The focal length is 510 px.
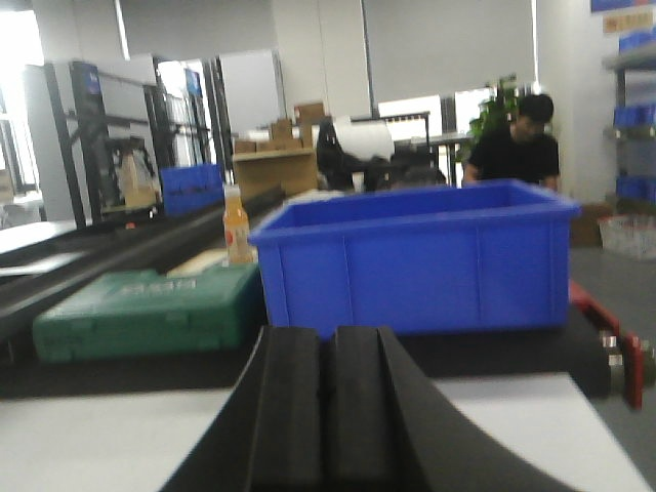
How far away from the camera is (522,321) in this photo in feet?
2.42

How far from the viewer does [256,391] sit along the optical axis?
0.306ft

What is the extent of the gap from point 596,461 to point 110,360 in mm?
685

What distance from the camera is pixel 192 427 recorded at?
65.7 centimetres

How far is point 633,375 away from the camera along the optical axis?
67.4 centimetres

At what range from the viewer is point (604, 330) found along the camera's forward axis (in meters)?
0.75

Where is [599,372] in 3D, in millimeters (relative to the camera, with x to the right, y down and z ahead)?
(363, 191, 682)

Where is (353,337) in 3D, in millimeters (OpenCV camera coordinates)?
(6, 24, 112)

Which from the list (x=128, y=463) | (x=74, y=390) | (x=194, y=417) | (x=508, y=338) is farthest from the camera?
(x=74, y=390)

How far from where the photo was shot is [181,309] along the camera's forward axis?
795 millimetres

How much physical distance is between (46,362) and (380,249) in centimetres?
57.1

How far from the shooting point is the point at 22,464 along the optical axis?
2.015 feet

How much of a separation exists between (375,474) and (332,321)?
2.307ft

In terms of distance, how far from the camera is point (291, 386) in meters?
0.09

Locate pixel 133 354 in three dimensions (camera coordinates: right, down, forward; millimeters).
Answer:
(-306, 197, 810)

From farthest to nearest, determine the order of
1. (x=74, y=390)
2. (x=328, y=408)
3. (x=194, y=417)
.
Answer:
(x=74, y=390)
(x=194, y=417)
(x=328, y=408)

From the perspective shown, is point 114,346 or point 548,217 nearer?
point 548,217

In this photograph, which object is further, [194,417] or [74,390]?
[74,390]

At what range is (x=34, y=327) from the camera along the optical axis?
0.82 meters

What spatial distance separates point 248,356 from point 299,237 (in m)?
0.21

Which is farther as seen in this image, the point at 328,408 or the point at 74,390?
the point at 74,390

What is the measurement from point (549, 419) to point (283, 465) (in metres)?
0.60

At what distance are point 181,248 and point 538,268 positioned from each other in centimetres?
103.7
